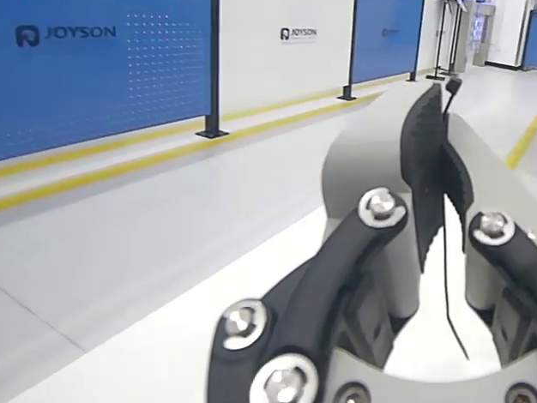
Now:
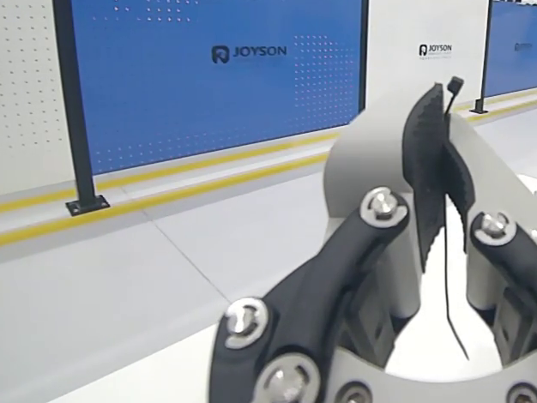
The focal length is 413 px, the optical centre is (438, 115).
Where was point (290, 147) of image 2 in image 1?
[129, 145]
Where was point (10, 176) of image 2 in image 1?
out of view
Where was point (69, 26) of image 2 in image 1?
out of view
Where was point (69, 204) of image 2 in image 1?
out of view
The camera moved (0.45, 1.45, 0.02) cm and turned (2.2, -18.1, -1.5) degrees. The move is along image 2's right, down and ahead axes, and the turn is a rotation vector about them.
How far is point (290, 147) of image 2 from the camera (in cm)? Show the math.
In image 1: (129, 145)
Lens distortion: too large to triangulate
Depth ≈ 244.6 cm
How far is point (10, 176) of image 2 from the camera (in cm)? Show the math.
In image 1: out of view, so can't triangulate
Depth ≈ 139.1 cm
